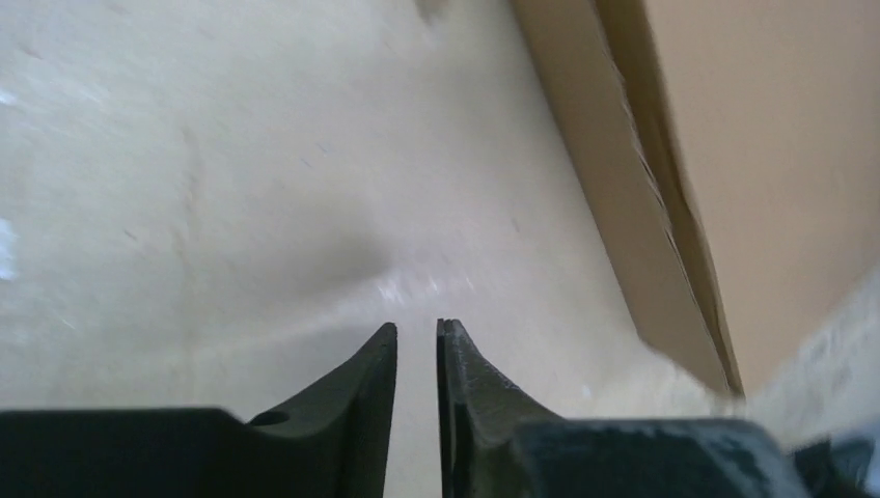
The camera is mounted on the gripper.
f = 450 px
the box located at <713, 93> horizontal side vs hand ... right
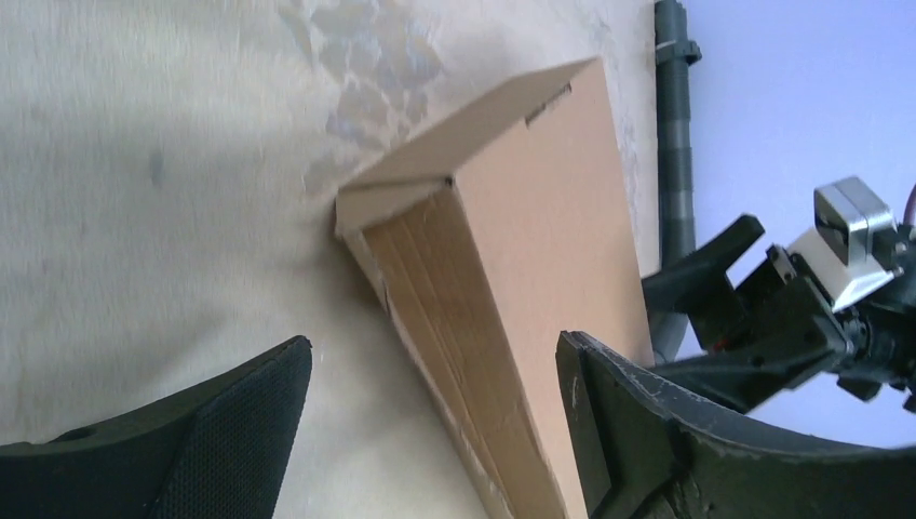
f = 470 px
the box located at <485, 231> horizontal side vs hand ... right
